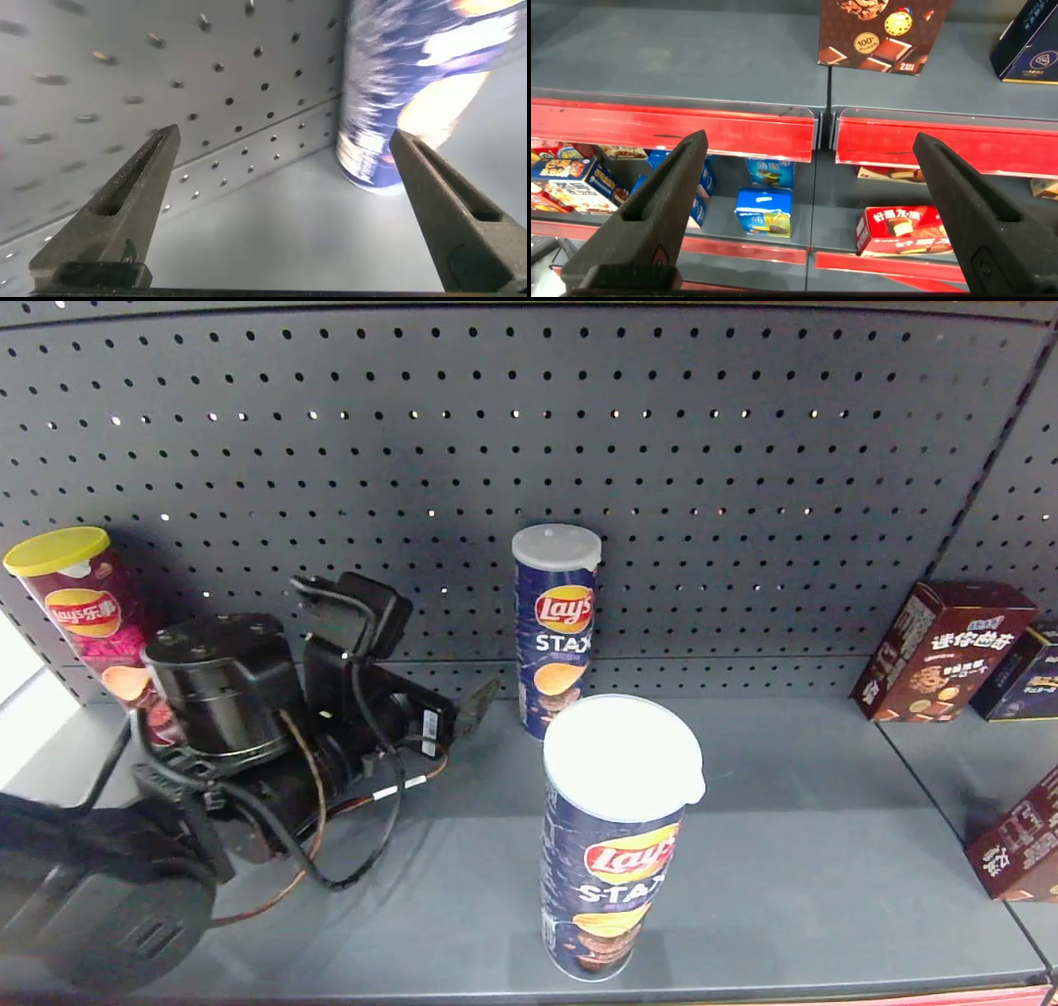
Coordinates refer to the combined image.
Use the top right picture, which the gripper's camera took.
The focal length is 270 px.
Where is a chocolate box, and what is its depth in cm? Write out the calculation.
Location: (885, 33)
Edges: (819, 37), (937, 37)
Span in pixels = 937 − 819 = 118 px
Actual span ≈ 9.1 cm
Distance = focal length × actual span ÷ span in pixels = 270 × 9.1 ÷ 118 = 20.8 cm
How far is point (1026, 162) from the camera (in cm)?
21.7
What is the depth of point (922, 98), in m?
0.22
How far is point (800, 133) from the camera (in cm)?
22.7
